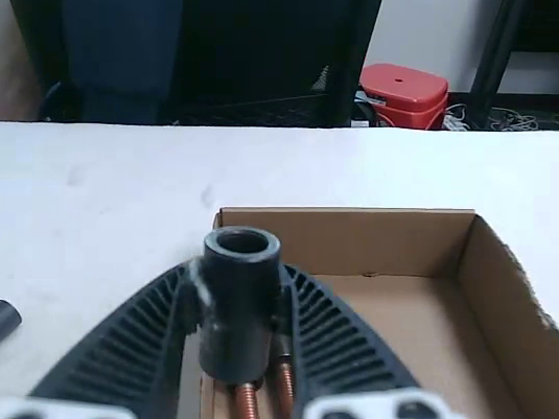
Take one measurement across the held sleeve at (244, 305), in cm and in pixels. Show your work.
True size: about 2.0 cm
Edges: (201, 304), (278, 307)
Apparent size = sqrt((278 - 201)^2 + (307 - 304)^2) = 77 px
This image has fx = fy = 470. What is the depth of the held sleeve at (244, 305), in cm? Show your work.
Distance from the camera = focal length * true size / apparent size = 470 * 2.0 / 77 = 12.2 cm
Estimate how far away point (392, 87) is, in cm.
122.6
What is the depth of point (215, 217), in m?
0.260
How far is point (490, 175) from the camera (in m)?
0.389
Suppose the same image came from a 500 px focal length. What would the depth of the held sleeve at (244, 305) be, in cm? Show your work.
Distance from the camera = focal length * true size / apparent size = 500 * 2.0 / 77 = 13.0 cm
